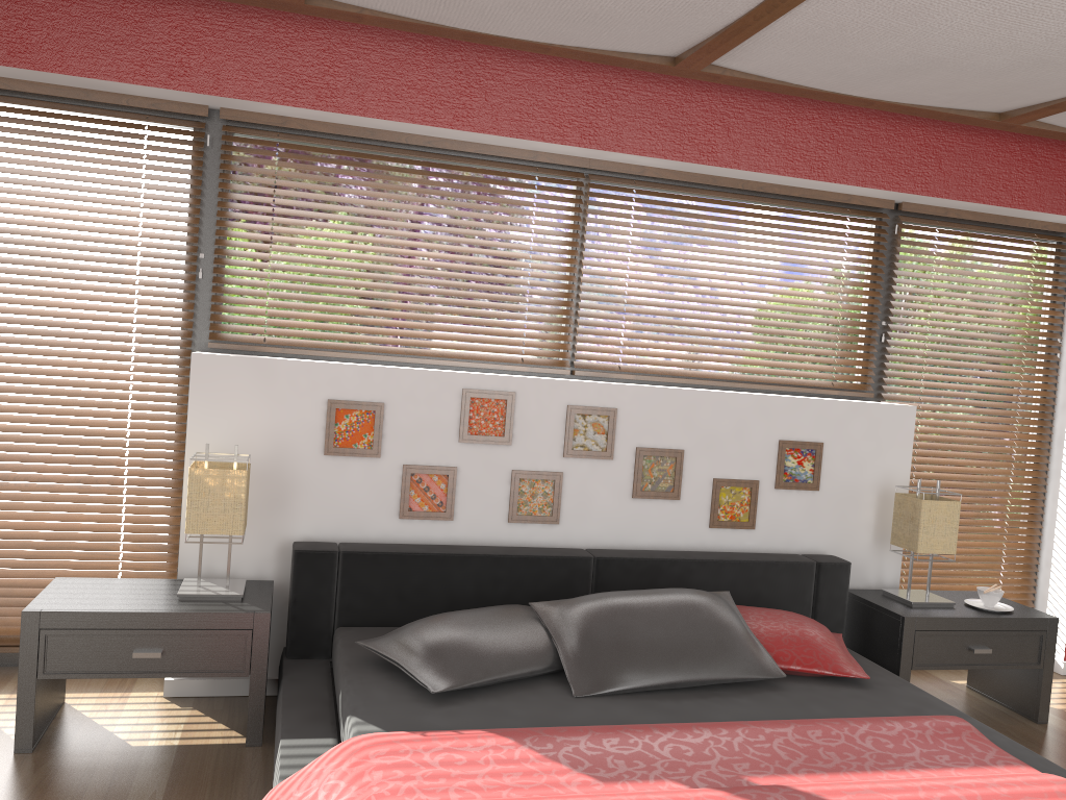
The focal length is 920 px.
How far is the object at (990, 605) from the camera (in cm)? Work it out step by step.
Endpoints: (963, 602), (1013, 608)
Actual size: about 20.0 cm
Size in pixels = sqrt((1013 - 963)^2 + (608 - 602)^2) = 50 px
Depth = focal length * actual size / size in pixels = 920 * 20.0 / 50 = 368.0 cm
